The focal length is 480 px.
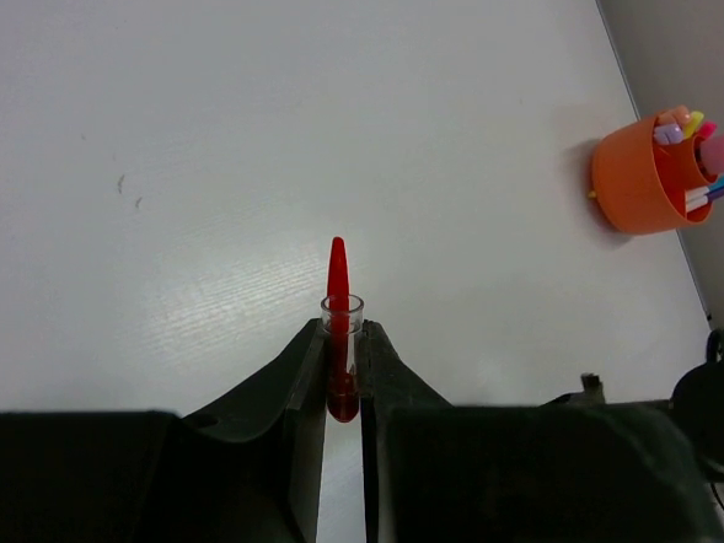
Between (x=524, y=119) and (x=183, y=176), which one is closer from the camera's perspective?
(x=183, y=176)

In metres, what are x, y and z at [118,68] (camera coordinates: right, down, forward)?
(-0.178, -0.149, 0.350)

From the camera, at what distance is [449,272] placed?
0.48 m

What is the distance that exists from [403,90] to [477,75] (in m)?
0.12

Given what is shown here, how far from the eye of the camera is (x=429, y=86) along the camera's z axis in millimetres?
515

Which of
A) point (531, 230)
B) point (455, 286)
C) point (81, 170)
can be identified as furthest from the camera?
point (531, 230)

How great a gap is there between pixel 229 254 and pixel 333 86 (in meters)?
0.19

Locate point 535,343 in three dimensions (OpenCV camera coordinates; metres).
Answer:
(0.193, 0.080, 0.534)

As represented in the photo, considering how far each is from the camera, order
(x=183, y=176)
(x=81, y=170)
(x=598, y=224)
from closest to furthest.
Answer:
(x=81, y=170) < (x=183, y=176) < (x=598, y=224)

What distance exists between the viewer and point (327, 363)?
130mm

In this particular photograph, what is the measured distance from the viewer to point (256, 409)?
0.261 ft

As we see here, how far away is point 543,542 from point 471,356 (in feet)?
1.53

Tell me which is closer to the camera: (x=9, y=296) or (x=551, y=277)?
(x=9, y=296)

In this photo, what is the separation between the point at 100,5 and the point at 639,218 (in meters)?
0.61

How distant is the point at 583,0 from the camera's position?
0.72 metres

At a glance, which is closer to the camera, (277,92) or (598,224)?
(277,92)

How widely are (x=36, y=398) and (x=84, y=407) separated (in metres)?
0.03

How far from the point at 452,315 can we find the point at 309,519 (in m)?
0.39

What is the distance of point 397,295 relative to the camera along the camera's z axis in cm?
44.6

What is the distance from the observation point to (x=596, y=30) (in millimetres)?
730

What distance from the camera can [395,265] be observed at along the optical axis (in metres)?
0.45

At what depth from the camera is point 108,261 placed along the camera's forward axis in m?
0.33

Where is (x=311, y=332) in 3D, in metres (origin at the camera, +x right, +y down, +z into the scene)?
(-0.014, 0.017, 0.132)
